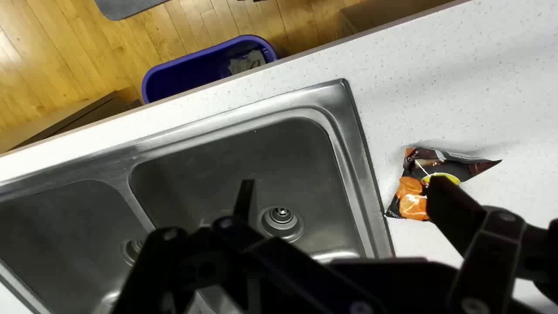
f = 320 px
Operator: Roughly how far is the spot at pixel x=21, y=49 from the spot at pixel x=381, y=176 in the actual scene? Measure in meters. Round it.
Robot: 1.59 m.
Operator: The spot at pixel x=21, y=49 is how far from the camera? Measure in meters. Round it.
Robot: 1.35 m.
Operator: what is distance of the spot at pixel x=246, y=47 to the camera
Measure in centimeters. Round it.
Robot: 81 cm.
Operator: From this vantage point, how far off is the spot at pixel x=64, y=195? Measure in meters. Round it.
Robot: 0.74 m.
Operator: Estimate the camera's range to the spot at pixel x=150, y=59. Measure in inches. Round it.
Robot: 52 in.
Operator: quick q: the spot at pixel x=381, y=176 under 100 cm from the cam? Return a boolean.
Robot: True
